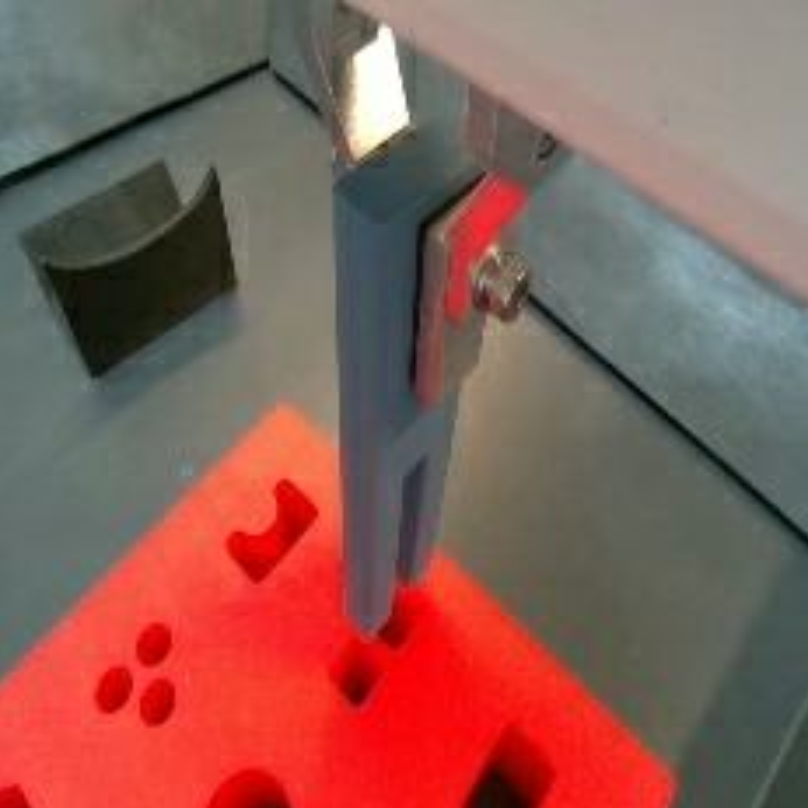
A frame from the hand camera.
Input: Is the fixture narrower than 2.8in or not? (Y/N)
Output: N.
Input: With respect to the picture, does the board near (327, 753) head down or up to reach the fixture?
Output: Up.
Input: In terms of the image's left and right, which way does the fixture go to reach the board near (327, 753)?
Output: Right.
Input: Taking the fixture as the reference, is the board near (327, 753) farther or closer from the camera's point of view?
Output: Closer.
